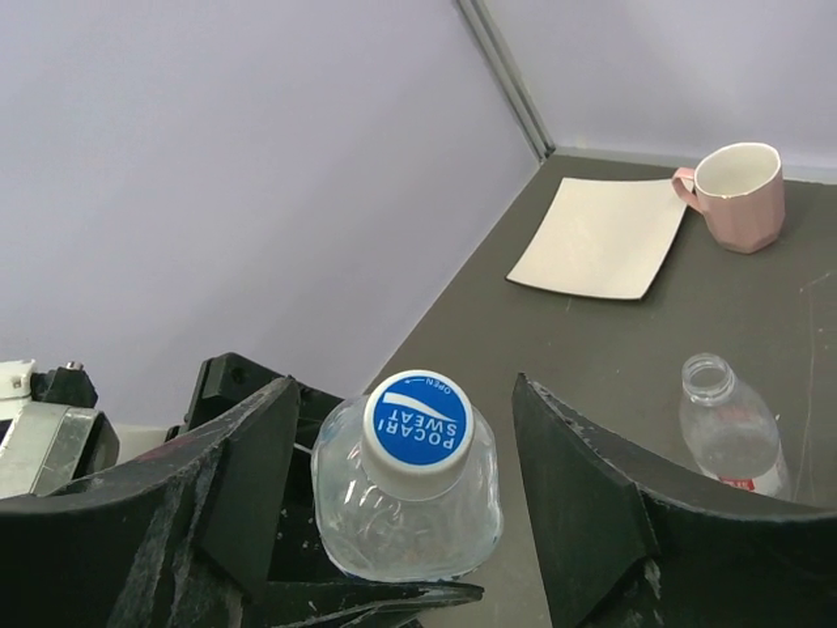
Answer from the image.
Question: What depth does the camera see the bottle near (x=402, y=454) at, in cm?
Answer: 14.6

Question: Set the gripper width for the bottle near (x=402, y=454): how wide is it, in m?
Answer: 0.065

